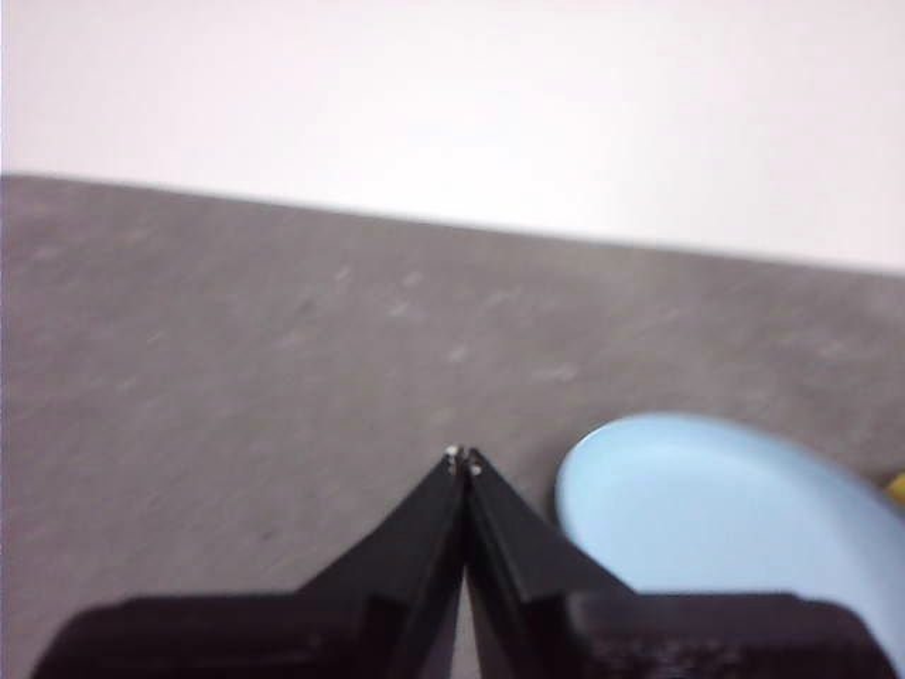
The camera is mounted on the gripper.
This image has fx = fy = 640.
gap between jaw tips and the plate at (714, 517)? 27.5cm
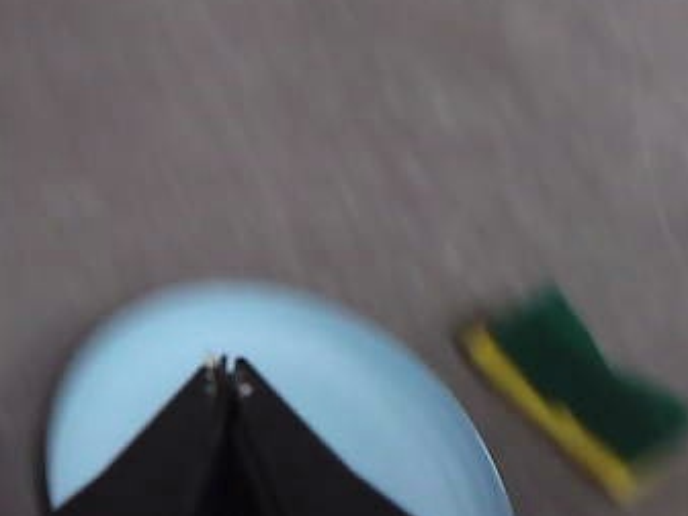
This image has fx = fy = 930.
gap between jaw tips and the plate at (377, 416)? 32.9cm
